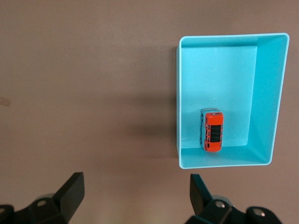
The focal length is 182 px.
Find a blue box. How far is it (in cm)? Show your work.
Location: (263, 98)
Edges: (232, 35), (232, 166)
Span in the image = 166 - 35 = 131 px
True span: about 31.7 cm
Distance from the camera = focal length * true span / span in the image = 182 * 31.7 / 131 = 44.0 cm
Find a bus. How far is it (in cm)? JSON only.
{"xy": [213, 132], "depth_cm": 48.3}
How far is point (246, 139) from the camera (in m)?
0.548
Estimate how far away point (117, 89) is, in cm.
50.8
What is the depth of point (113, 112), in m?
0.524
